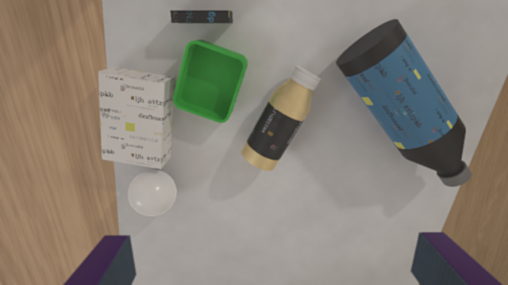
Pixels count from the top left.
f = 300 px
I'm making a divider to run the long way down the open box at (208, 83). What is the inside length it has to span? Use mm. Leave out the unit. 70
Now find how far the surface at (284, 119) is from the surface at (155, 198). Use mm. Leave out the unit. 174
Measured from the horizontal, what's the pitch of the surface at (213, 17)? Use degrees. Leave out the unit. 0
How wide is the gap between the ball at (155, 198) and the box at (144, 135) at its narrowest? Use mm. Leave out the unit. 11
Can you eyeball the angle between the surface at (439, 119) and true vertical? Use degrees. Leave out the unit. 73
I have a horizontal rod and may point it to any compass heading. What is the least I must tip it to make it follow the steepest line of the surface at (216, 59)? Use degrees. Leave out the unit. 0
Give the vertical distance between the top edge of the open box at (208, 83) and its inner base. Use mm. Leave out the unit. 23
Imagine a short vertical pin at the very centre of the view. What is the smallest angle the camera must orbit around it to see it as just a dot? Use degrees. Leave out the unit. 22
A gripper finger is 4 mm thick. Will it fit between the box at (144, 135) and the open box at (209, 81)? Yes
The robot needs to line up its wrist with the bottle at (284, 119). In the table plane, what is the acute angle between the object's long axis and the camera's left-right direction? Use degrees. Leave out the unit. 63
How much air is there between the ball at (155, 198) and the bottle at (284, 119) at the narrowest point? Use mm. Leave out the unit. 96
